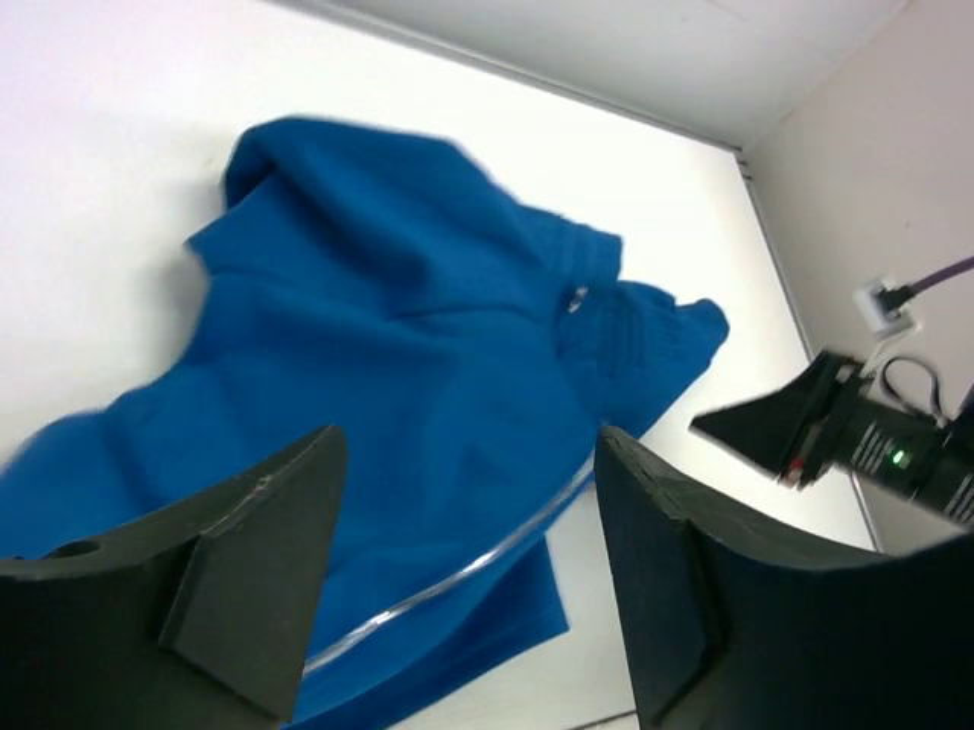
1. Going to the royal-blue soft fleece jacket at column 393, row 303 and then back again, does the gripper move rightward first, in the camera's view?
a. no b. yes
a. no
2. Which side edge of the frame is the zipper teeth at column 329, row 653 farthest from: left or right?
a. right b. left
a. right
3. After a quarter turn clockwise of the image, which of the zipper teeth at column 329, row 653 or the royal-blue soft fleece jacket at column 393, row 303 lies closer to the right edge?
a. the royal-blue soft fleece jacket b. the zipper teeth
a. the royal-blue soft fleece jacket
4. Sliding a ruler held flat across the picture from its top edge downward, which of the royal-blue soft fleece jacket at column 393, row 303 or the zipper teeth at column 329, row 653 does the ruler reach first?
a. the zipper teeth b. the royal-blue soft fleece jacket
b. the royal-blue soft fleece jacket
